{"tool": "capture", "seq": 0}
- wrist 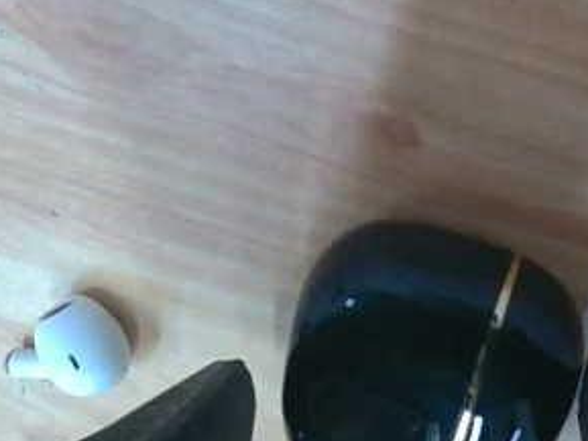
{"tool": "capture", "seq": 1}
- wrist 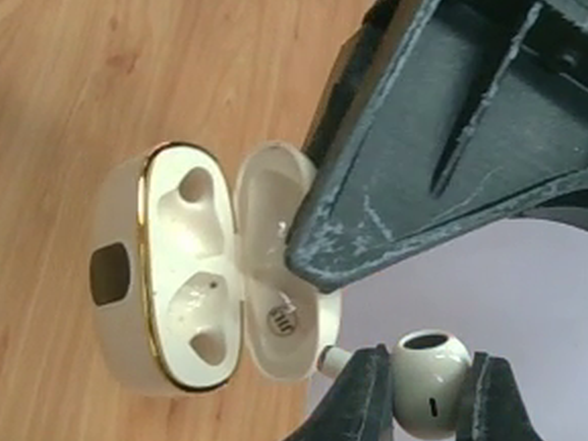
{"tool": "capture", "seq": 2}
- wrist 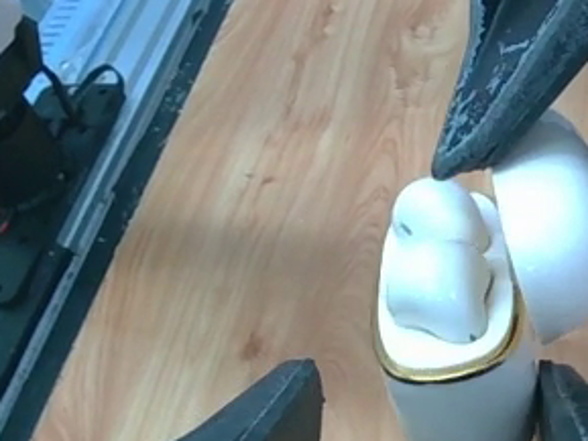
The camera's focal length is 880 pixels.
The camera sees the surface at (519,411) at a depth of 12 centimetres.
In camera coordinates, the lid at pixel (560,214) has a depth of 11 centimetres.
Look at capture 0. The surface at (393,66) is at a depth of 12 centimetres.
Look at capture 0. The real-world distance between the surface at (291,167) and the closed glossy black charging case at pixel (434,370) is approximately 4 centimetres.
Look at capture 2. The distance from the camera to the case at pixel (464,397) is 12 centimetres.
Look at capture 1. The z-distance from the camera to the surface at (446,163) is 19 centimetres.
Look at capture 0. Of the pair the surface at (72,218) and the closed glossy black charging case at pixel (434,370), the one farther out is the surface at (72,218).
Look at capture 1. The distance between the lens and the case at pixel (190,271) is 19 centimetres.
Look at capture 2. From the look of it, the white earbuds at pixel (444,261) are 12 centimetres from the camera.
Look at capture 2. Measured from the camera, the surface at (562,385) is 12 centimetres away.
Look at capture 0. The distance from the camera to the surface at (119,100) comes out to 14 centimetres.
